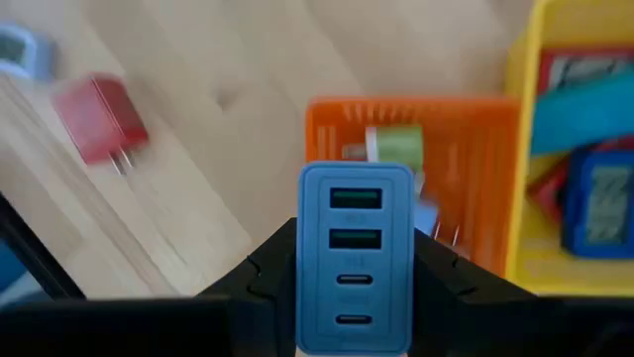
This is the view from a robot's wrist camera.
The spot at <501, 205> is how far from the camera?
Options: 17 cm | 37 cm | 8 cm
17 cm
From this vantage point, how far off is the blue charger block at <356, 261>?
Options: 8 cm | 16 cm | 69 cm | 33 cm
8 cm
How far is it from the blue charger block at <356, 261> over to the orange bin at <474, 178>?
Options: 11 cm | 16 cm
16 cm
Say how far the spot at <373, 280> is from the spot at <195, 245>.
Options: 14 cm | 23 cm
23 cm
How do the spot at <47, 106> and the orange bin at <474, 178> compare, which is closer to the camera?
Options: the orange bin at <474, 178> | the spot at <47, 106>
the orange bin at <474, 178>
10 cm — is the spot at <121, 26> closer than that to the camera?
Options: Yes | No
No
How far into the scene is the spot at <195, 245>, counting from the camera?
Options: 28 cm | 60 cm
28 cm
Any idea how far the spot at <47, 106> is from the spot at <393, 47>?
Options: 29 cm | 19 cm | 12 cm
29 cm
